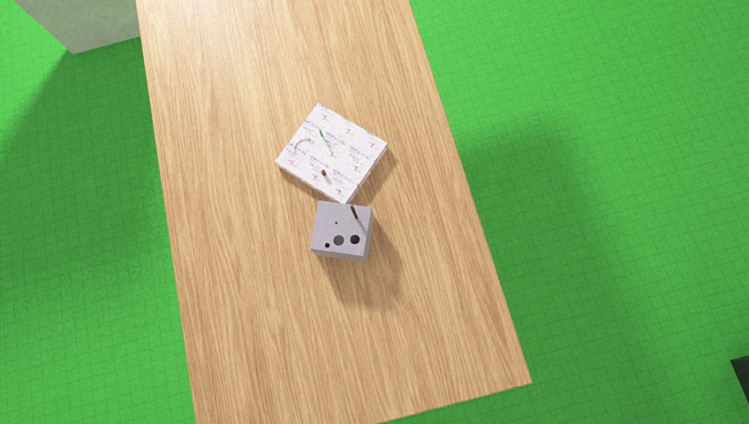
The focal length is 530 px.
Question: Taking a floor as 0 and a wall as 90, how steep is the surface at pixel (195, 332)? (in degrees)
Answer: 0°

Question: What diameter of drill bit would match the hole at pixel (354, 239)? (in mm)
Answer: 18 millimeters

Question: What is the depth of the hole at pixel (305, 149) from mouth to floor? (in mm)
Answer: 3 millimeters

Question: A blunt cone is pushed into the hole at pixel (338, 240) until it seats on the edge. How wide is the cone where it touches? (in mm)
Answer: 20 millimeters

